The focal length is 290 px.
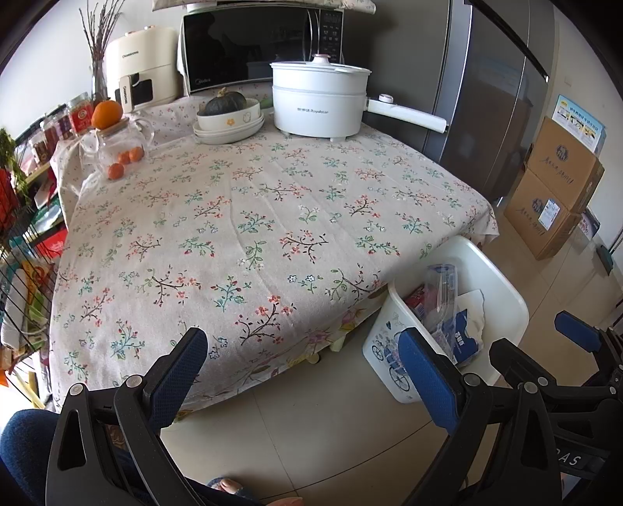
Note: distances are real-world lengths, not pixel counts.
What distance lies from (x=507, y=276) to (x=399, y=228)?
61.7 cm

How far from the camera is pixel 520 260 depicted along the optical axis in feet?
2.23

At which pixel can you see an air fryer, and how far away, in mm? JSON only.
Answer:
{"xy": [140, 74], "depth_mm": 450}

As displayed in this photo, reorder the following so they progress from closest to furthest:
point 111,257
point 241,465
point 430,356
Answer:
point 430,356, point 111,257, point 241,465

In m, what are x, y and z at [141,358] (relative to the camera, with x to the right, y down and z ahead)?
(-0.156, 0.092, 0.196)

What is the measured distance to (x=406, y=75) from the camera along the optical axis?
0.59 metres

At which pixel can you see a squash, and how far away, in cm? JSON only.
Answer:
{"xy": [224, 102], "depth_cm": 46.9}

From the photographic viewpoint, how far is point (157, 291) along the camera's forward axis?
24.6cm

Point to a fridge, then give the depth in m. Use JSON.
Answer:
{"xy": [486, 97], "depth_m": 0.483}

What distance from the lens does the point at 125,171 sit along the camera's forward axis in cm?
45.7

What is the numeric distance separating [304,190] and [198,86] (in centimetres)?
47.9

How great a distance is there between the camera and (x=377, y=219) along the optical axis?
1.042 ft

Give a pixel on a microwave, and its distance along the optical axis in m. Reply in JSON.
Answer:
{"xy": [256, 46], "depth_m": 0.484}

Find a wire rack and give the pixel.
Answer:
[23, 249]

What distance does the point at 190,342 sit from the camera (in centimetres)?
8.4

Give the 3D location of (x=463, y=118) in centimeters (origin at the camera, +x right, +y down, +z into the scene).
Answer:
(42.4, -38.4, 51.5)

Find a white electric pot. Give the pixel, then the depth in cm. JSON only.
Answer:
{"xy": [319, 101], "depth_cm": 45.7}

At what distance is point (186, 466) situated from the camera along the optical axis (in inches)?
14.36

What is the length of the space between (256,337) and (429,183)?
1.176 ft

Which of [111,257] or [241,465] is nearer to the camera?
[111,257]

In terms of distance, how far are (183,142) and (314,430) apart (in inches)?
29.11

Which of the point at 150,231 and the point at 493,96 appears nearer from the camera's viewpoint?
the point at 150,231

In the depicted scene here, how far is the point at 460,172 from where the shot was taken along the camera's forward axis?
2.188 feet
